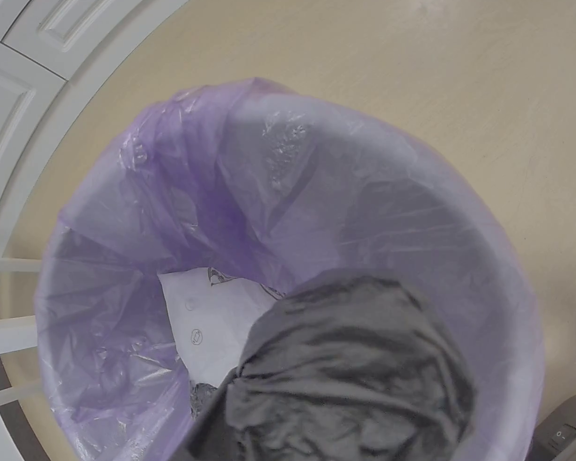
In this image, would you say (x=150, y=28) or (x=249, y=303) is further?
(x=150, y=28)

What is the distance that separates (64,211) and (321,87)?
1.158 ft

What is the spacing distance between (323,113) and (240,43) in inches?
16.78

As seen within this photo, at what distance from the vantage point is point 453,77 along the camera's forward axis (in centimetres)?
29.7

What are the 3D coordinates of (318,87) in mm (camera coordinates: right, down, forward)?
(49, -211, 333)

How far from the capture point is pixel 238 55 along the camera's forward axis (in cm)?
36.7

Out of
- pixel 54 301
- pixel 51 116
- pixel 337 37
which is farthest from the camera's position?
pixel 51 116

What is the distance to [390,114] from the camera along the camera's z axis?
309 millimetres

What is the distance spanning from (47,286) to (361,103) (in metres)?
0.387

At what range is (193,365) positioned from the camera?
10.8cm

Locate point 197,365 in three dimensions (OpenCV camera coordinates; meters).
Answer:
(-0.045, 0.069, 0.107)

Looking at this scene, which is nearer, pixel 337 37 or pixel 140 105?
pixel 337 37

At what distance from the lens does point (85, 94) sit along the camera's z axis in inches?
16.49

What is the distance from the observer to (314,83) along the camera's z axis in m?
0.335

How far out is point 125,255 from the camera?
0.118 metres

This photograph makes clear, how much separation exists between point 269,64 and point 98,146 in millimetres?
386

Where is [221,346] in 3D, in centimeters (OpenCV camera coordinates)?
(-3.1, 5.5, 10.6)

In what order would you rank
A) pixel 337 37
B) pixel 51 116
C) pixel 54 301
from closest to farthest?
pixel 54 301, pixel 337 37, pixel 51 116

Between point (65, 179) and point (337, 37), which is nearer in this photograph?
point (337, 37)

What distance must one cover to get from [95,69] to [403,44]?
62.7cm

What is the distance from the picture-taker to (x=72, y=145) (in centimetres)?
43.6

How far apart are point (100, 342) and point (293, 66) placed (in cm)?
42.2

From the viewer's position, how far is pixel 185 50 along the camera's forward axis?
1.291 ft
